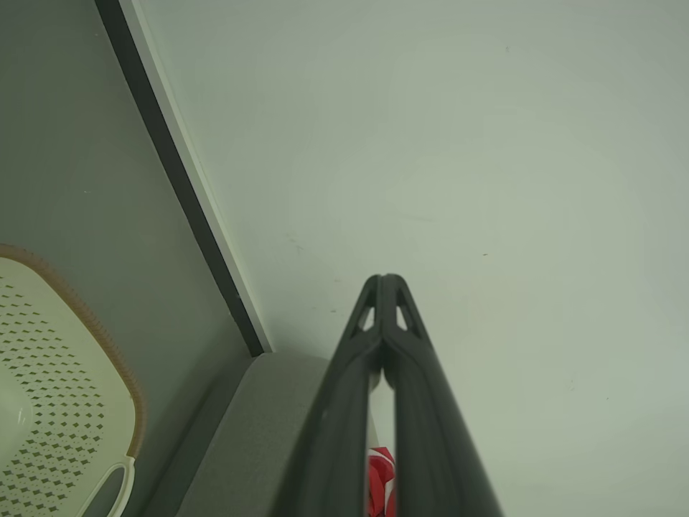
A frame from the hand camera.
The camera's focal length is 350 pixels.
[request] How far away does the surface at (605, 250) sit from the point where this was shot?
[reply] 56.2 cm
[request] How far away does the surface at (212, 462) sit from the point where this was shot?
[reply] 59.5 cm
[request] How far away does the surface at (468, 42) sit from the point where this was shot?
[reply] 48.7 cm
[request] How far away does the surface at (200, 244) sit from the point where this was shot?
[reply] 70.8 cm
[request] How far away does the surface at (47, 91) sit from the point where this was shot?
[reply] 48.6 cm
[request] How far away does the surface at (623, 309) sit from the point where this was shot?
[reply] 61.0 cm
